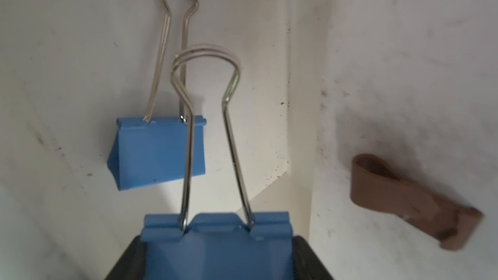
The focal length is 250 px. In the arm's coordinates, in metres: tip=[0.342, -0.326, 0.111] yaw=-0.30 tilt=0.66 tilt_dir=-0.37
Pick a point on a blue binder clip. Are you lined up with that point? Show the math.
Blue binder clip: at (217, 270)
Spot straight below the gripper: (223, 249)
Error right in the image ≈ -0.008 m
Error up in the image ≈ 0.007 m (measured parallel to the ground, though from here the point appears below the landing spot)
Image right, in the arm's axes = (cos(yaw), sin(yaw)) = (cos(-0.30), sin(-0.30)) = (0.955, -0.296)
Image up, in the arm's axes = (-sin(yaw), cos(yaw)) = (0.296, 0.955)
Move = error right × image right + error up × image up = -0.008 × (0.955, -0.296) + 0.007 × (0.296, 0.955) = (-0.006, 0.009) m
Target = tip + move = (0.342, -0.326) + (-0.006, 0.009) = (0.336, -0.317) m
Length of the move = √((-0.006)² + 0.009²) = 0.011 m
Lined up (within 0.02 m)? 0.011 < 0.02, so yes
